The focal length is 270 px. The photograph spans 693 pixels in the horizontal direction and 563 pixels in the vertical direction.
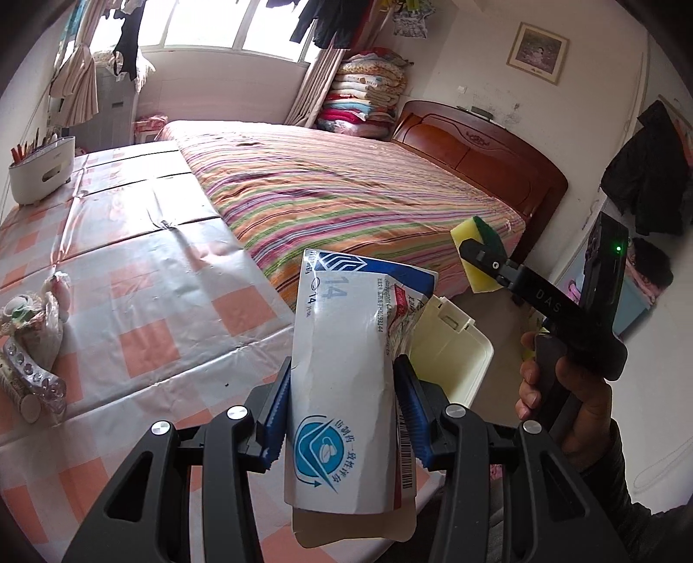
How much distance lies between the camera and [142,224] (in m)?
0.323

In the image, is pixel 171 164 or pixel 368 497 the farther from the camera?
pixel 171 164

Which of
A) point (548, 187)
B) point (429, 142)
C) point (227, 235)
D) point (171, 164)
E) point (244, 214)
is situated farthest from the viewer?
point (429, 142)

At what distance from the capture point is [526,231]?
1729mm

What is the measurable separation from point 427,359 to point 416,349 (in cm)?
2.6

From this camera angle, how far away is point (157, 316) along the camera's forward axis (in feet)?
0.745

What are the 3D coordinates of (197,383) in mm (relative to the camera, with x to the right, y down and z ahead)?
(-130, 77, 196)

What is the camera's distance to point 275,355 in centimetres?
24.7

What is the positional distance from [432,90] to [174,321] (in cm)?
284.1

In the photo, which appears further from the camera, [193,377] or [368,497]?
[193,377]

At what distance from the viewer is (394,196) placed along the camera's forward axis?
76.0cm

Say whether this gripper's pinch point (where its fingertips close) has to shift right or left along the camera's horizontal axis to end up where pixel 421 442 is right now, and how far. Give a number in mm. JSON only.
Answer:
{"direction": "right", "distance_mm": 23}

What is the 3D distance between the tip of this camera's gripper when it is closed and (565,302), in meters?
0.148

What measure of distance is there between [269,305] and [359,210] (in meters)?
0.350

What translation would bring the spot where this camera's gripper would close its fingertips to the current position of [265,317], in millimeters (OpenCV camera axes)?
(-87, -10, 146)

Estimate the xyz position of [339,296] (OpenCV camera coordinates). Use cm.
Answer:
(-0.3, 0.1, 10.9)

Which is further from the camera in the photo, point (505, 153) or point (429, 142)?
point (429, 142)

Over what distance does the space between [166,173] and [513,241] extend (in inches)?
73.46

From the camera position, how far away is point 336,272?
4.60 inches

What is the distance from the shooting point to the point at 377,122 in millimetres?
2254

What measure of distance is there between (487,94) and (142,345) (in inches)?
105.93

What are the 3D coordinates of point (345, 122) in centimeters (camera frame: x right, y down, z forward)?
(-0.8, -169.7, 223.7)

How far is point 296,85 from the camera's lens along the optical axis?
2212 millimetres

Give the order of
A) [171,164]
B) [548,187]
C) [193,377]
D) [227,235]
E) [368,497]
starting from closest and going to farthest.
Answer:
[368,497] < [193,377] < [227,235] < [171,164] < [548,187]

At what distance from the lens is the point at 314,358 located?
9.6 cm

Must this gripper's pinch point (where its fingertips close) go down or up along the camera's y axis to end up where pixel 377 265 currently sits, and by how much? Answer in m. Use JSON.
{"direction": "up", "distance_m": 0.048}

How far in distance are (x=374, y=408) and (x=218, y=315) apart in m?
0.227
